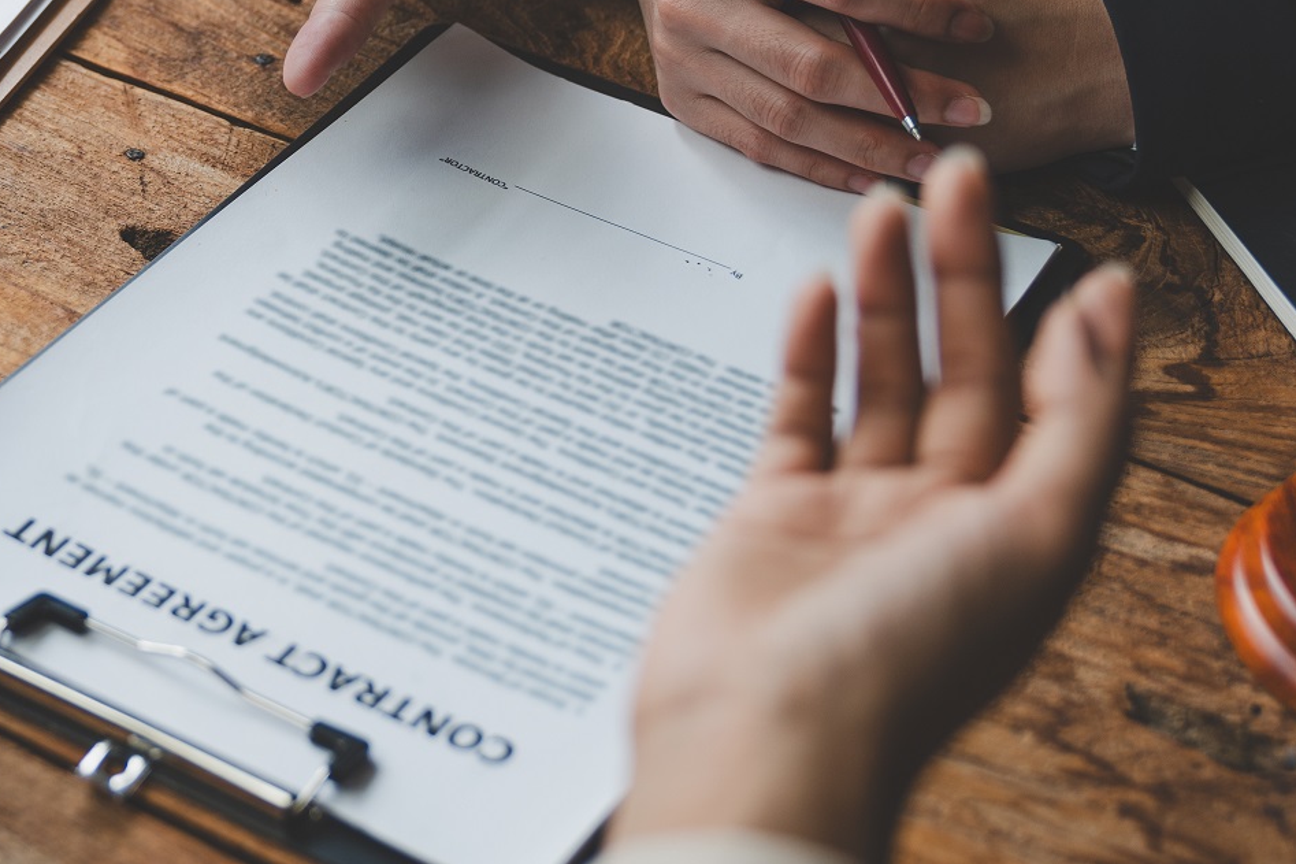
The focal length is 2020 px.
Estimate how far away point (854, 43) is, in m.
0.646
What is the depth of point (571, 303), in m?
0.595
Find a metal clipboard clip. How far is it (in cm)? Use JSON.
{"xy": [152, 737], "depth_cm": 48.0}
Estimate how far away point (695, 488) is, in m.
0.539
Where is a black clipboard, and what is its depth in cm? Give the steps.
Position in the image: (178, 779)
Edge pixels: (63, 757), (1083, 264)
Apparent size = sqrt((1083 - 63)^2 + (757 - 264)^2) = 1133 px
Physical size ≈ 26.3 cm
Depth = focal length * physical size / apparent size = 2020 * 26.3 / 1133 = 46.9 cm
